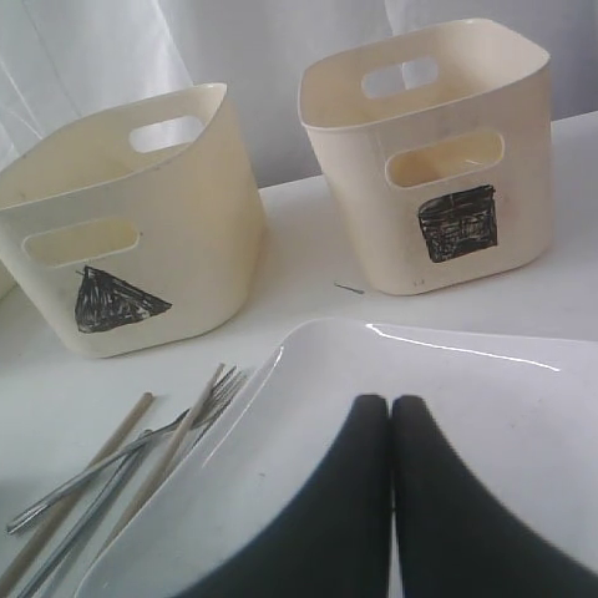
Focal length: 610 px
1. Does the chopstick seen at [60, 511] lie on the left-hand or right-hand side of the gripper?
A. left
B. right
A
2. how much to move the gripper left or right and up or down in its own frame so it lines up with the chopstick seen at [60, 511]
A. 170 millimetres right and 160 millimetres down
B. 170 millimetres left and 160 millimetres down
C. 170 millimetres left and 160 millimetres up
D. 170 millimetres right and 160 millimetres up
B
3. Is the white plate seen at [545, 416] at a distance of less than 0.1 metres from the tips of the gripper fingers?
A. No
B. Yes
A
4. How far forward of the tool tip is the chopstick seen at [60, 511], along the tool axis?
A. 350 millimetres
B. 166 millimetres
B
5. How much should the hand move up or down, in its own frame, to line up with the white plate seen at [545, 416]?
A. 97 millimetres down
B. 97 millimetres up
A
